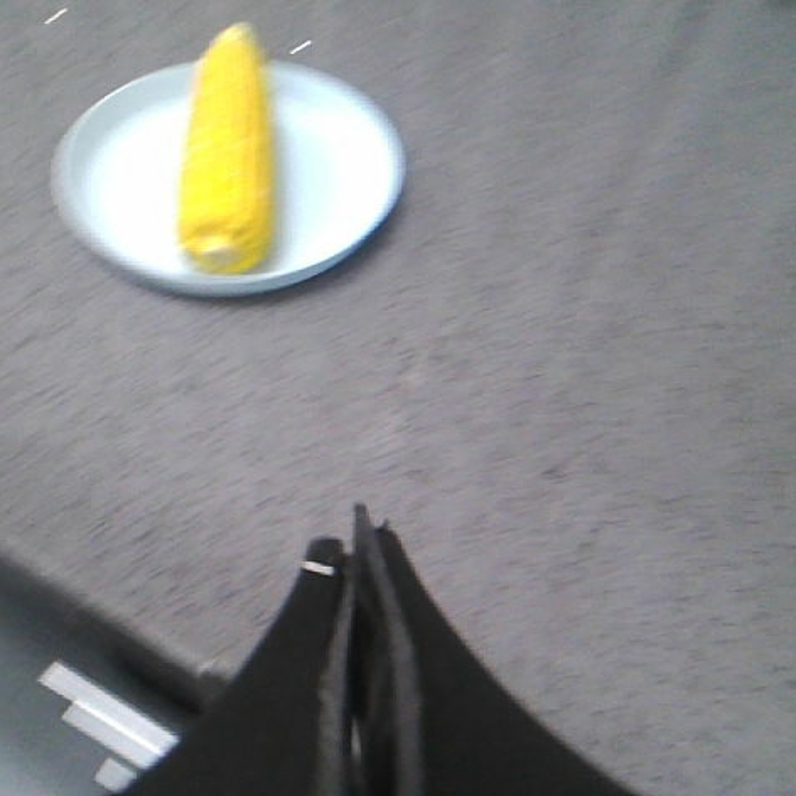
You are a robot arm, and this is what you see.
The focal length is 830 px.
Question: I need the width of the corn located at (225, 189). Use centimeters. No need to be exact. Don't use digits.
Answer: Four centimetres.

Question: distance camera the plate located at (338, 145)
Use centimeters. No need to be exact. Don't use digits.
Answer: Fifty centimetres.

Question: Please tell me the depth of the corn located at (225, 189) as seen from the camera. Use centimeters. No need to be exact. Don't use digits.
Answer: Forty centimetres.

